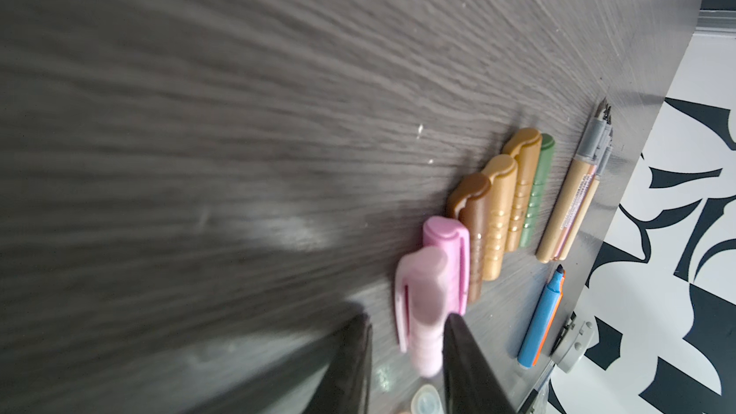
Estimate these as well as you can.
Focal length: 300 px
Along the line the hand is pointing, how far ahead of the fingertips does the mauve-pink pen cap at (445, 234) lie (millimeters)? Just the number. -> 16
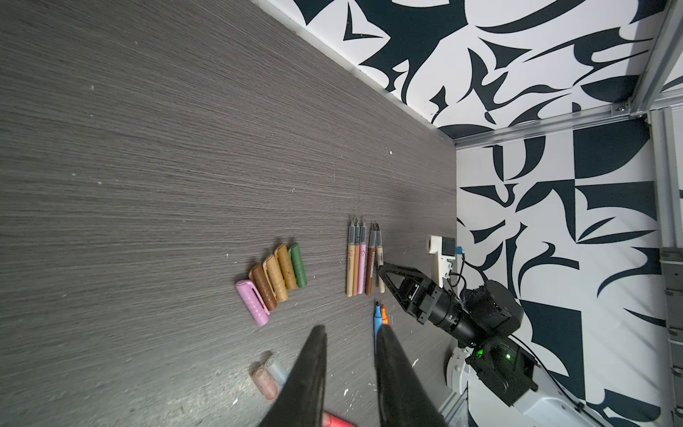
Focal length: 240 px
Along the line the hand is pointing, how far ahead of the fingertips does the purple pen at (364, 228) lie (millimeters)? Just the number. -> 306
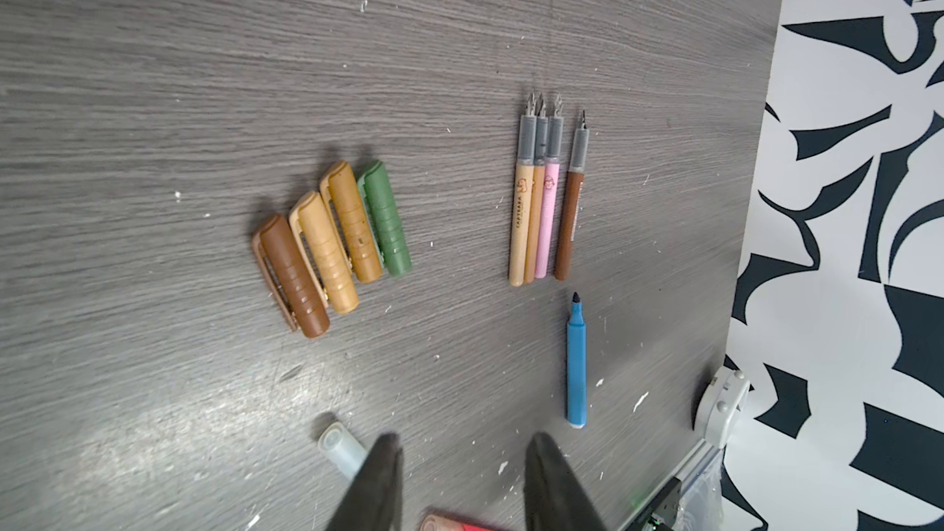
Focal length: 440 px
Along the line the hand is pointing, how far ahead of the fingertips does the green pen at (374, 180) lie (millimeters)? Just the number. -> 139
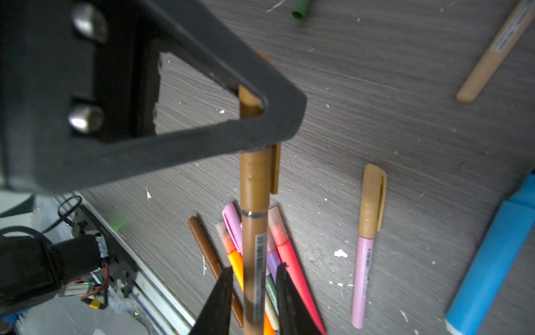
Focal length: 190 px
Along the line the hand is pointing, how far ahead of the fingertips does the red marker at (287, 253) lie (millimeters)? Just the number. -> 71
